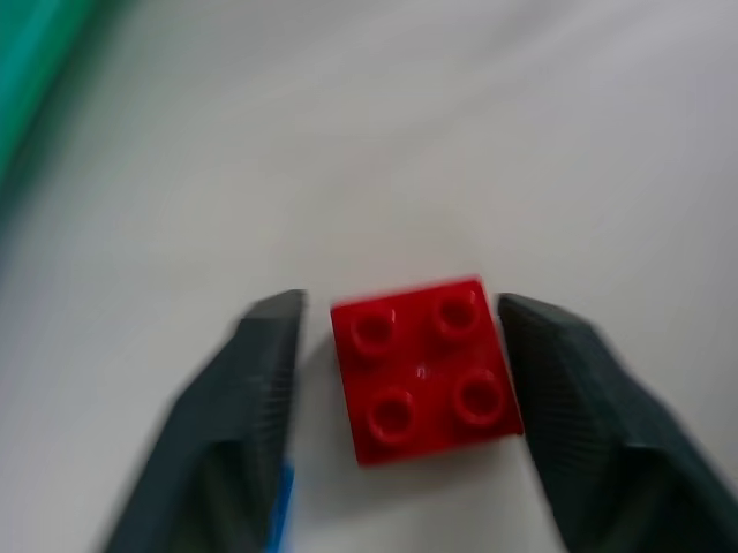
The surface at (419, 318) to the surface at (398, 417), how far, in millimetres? approximately 21mm
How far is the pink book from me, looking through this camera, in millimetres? The camera can't see the pink book from here.
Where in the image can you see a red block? (426, 370)
